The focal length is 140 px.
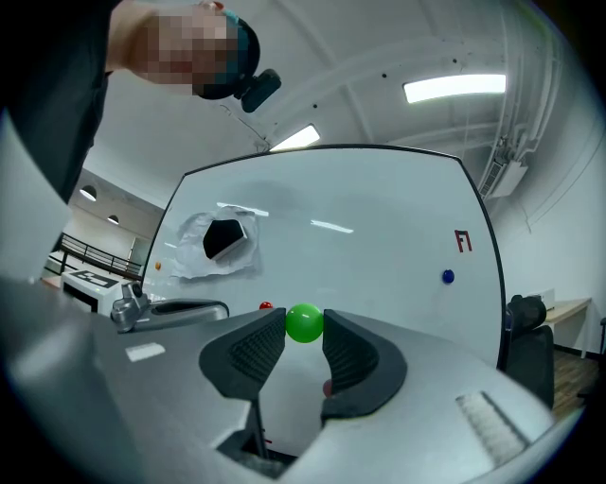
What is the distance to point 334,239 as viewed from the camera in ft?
0.992

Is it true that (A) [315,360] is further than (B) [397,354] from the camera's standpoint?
Yes

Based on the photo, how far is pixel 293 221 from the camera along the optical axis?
337 millimetres

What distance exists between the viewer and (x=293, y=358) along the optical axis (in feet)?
0.742

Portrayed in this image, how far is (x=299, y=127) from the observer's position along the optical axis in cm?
202.4

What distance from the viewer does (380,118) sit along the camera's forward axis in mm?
1641

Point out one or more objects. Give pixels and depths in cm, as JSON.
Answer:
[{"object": "green magnet", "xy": [303, 322], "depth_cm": 10.0}]

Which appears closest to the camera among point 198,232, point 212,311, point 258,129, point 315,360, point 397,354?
point 397,354

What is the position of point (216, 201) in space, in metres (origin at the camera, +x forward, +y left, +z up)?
(0.420, 0.291, 0.124)

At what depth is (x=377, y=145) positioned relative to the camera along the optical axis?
1.287 feet

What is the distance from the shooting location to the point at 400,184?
0.324 metres

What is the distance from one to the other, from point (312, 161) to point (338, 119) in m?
2.232

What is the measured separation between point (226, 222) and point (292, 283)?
214 mm

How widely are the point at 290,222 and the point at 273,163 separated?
9.69 inches

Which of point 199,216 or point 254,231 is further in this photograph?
point 199,216

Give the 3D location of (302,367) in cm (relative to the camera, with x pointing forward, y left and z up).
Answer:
(21.7, 0.4, -24.4)

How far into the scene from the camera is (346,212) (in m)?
0.322

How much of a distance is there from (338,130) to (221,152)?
2.265 meters
